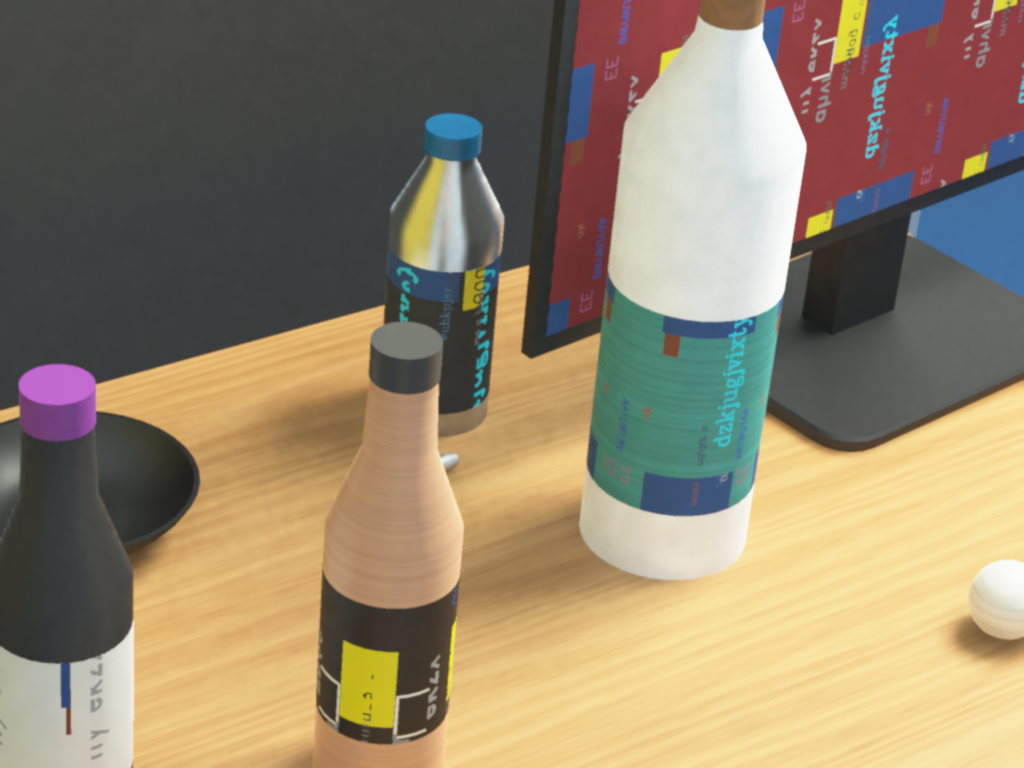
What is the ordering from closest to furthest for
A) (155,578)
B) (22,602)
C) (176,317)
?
(22,602) → (155,578) → (176,317)

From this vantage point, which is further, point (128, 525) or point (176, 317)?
point (176, 317)

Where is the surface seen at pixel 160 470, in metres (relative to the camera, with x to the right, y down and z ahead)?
(-0.184, 0.045, 1.373)

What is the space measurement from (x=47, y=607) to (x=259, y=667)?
0.22 m

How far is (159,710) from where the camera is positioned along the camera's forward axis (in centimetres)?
123.2

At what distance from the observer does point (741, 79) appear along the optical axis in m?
1.23

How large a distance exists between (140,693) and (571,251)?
0.31m

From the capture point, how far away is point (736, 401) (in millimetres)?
1303

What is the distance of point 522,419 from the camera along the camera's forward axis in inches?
57.90

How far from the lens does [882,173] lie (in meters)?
1.50

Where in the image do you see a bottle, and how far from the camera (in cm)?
[63, 592], 105.9 cm

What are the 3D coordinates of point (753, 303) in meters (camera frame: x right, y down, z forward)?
(0.117, -0.039, 1.274)

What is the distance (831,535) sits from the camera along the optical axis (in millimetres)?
1398

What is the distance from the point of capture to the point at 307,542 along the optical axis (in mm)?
1355

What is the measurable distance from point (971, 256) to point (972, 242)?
0.04 m

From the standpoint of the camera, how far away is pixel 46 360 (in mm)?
1637

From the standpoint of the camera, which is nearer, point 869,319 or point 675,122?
point 675,122

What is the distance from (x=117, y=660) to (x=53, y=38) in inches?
21.56
